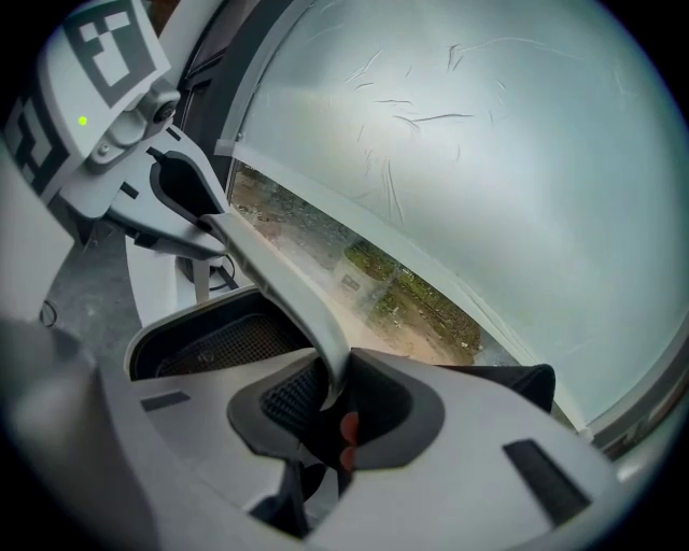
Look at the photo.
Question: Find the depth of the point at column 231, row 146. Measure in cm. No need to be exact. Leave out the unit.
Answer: 37

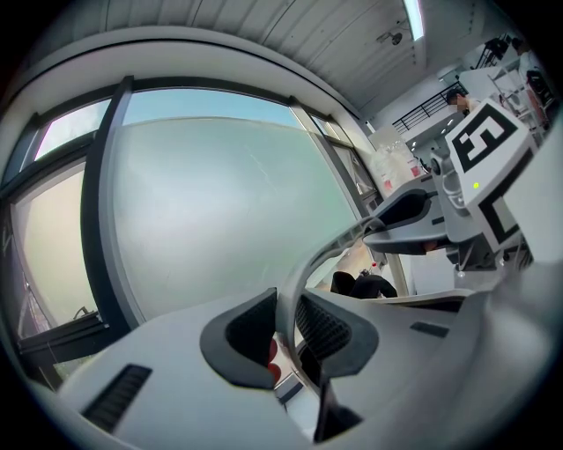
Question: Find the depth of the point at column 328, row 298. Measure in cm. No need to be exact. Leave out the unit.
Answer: 8

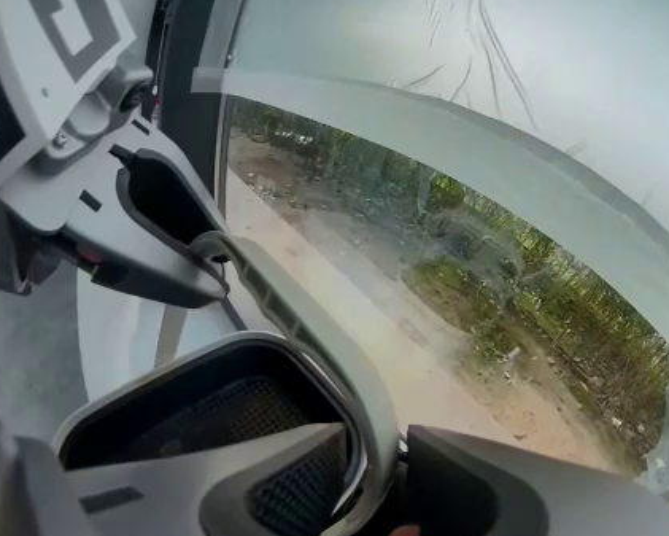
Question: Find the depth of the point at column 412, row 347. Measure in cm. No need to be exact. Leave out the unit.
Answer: 41

